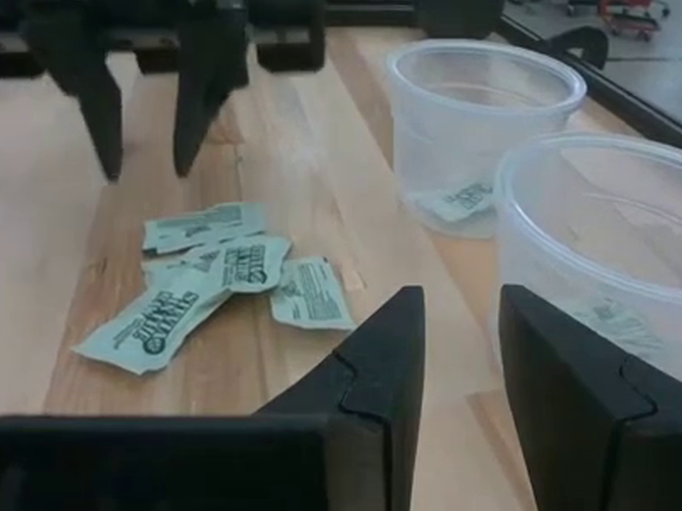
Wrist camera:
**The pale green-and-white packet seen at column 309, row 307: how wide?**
1.3 in

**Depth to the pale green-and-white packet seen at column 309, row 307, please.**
10.1 in

